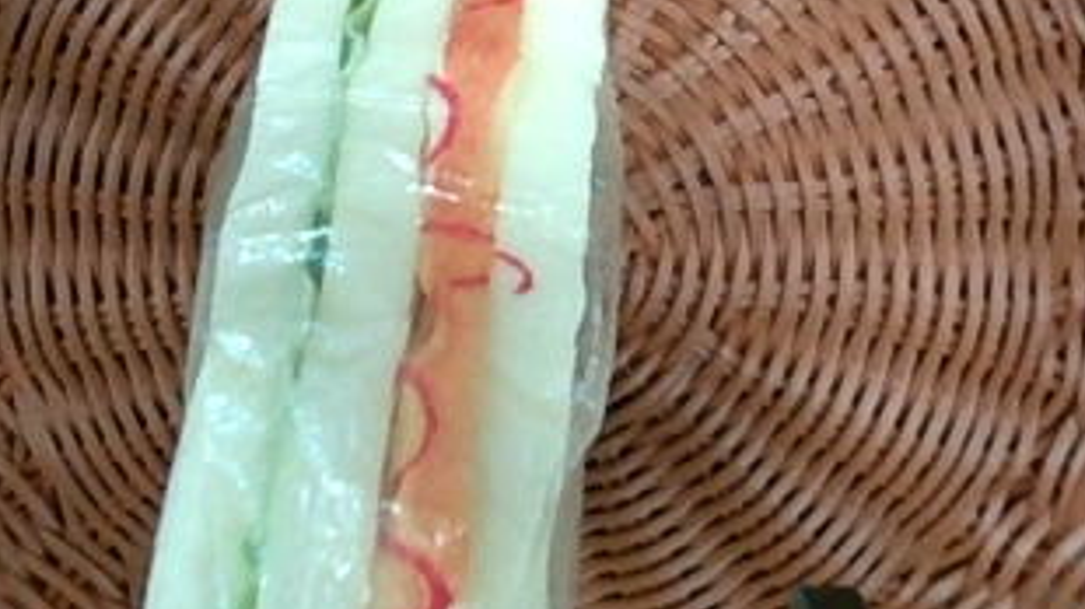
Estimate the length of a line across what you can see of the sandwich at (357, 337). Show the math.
Actual size ≈ 5.3 cm
Opposite edges: (199, 311), (606, 378)
Size in the image = √((606 - 199)² + (378 - 311)²) = 412 px
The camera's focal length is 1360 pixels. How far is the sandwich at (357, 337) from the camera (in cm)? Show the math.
Distance from the camera = focal length × actual size / size in the image = 1360 × 5.3 / 412 = 17.5 cm
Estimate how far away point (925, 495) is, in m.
0.260
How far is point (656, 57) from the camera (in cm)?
25.1
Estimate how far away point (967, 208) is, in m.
0.250
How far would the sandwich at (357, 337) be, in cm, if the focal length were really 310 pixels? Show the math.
Distance from the camera = focal length × actual size / size in the image = 310 × 5.3 / 412 = 4.0 cm
